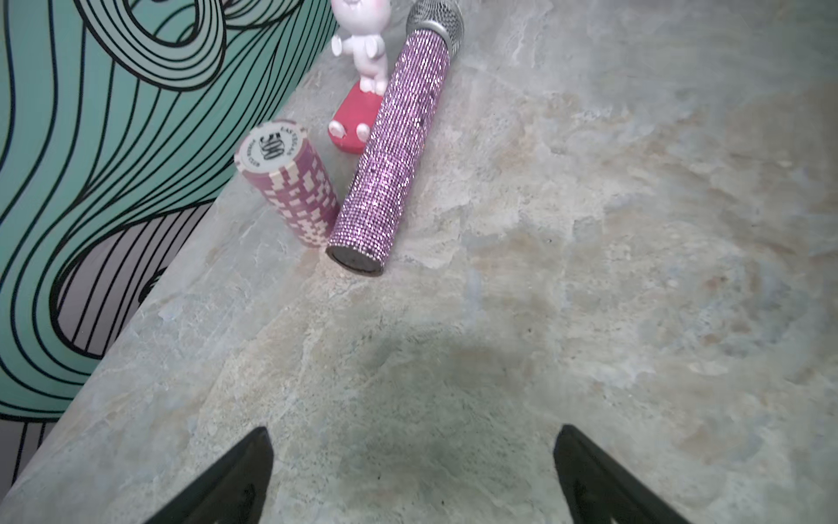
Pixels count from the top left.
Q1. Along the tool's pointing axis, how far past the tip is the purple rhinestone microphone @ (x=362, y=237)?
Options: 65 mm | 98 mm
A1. 98 mm

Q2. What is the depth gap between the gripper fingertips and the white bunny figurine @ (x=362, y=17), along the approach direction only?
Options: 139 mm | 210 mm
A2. 210 mm

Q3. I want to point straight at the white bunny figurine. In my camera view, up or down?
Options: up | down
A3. up

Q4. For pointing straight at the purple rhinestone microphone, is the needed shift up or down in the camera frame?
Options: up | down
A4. up

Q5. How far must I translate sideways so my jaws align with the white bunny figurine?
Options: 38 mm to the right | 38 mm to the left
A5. 38 mm to the left

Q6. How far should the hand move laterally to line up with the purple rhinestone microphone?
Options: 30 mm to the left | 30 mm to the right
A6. 30 mm to the left

